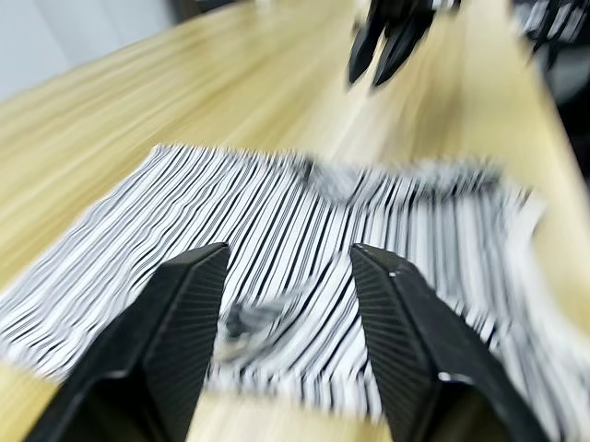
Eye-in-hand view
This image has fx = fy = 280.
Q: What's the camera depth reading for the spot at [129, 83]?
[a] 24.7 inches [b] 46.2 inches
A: a
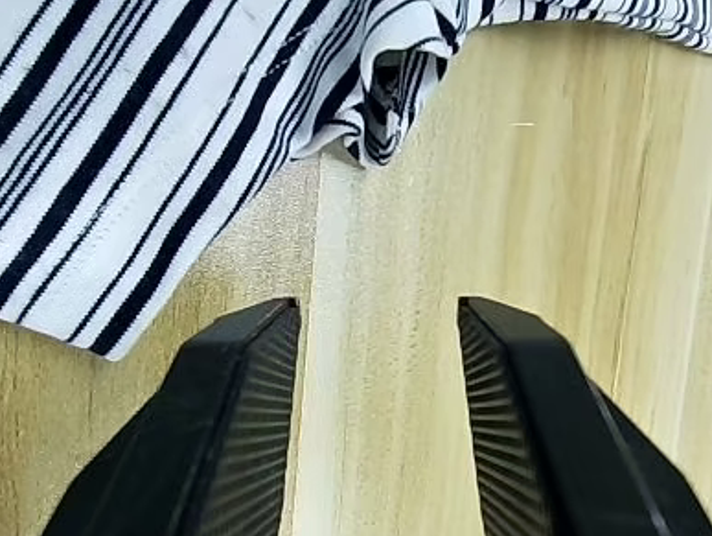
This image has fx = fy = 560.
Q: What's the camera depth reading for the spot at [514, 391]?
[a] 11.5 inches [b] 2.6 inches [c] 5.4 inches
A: b
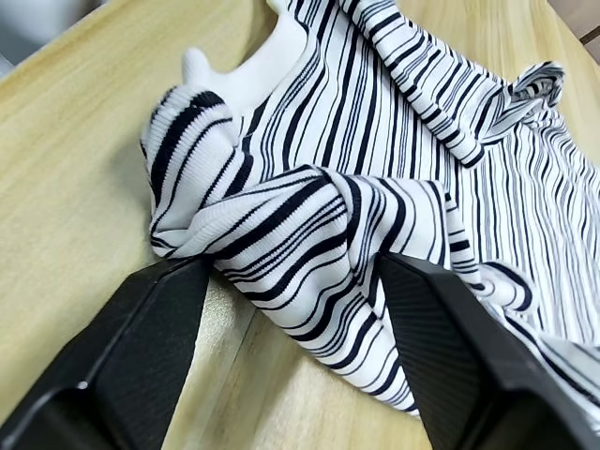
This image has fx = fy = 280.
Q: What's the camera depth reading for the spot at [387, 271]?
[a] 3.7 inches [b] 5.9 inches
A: a
